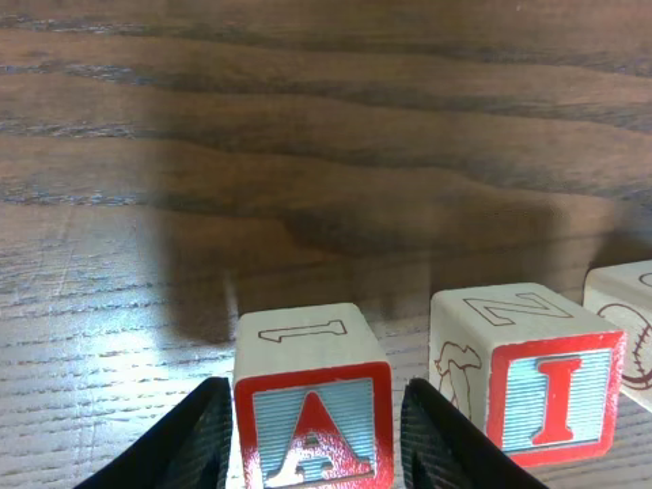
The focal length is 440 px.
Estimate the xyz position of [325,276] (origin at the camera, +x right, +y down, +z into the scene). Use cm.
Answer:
(0.0, 0.8, 10.9)

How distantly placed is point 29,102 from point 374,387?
3.54 inches

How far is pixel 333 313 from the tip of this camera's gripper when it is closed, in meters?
0.02

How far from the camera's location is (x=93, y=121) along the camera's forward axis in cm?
9.2

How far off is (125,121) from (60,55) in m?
0.02

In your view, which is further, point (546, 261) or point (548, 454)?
point (546, 261)

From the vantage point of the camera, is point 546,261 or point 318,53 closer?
point 318,53

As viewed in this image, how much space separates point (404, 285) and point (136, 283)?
0.07 m

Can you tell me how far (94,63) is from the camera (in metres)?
0.09

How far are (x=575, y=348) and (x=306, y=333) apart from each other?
5.3 centimetres

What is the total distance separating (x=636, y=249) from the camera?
0.12m

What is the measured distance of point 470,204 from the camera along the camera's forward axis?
0.11 metres

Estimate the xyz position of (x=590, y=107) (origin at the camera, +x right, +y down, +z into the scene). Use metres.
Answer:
(0.065, -0.033, 0.109)

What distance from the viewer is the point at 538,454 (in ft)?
0.30

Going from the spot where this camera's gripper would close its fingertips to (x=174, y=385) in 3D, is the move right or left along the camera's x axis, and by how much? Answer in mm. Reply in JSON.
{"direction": "left", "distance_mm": 34}

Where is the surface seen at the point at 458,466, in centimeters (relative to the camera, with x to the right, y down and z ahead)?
(1.8, 3.1, 6.1)

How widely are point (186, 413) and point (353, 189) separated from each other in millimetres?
60

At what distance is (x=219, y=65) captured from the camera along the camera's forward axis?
94 millimetres

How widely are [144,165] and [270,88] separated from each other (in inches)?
1.28

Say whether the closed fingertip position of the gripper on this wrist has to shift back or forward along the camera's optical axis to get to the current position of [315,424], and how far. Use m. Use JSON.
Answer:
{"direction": "back", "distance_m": 0.020}

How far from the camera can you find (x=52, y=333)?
10.2cm

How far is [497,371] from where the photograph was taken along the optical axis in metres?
0.09

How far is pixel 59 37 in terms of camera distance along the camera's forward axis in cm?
8.8

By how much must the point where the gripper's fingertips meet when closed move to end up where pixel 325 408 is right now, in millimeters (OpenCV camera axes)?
(4, -6, -20)
